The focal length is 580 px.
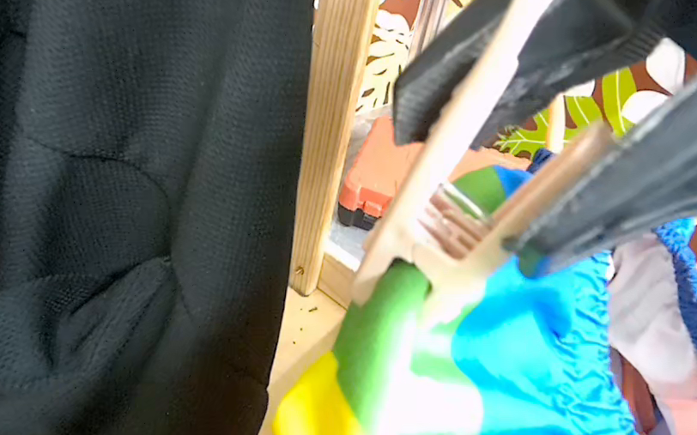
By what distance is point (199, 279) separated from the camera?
0.172m

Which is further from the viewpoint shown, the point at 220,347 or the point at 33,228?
the point at 220,347

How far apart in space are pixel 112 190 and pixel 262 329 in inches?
2.54

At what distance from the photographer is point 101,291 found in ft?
0.571

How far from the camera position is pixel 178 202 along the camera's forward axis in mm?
165

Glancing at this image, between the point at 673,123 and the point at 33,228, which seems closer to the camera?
the point at 673,123

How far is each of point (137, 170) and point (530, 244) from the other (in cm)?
11.5

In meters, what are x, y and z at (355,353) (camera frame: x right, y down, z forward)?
(0.001, 0.020, 0.095)

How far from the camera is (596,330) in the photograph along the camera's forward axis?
15.9 centimetres

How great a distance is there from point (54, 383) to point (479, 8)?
14.4 centimetres

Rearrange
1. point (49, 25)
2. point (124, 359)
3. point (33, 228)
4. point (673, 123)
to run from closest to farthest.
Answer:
point (673, 123) < point (49, 25) < point (33, 228) < point (124, 359)

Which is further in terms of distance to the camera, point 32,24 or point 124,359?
point 124,359

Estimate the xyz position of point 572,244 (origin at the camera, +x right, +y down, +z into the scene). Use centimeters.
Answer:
(3.2, 0.3, 8.5)

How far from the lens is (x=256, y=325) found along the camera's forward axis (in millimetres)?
190

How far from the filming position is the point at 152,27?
135 millimetres

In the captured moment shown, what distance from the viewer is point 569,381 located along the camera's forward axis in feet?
0.495

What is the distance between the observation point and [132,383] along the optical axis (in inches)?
7.50

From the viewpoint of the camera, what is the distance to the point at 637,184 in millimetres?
80

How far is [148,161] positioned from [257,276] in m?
0.045

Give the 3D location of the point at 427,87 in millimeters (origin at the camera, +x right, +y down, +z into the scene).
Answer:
(12, -20, 90)

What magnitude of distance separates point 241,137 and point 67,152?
0.045 metres

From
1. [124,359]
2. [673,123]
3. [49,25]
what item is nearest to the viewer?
[673,123]
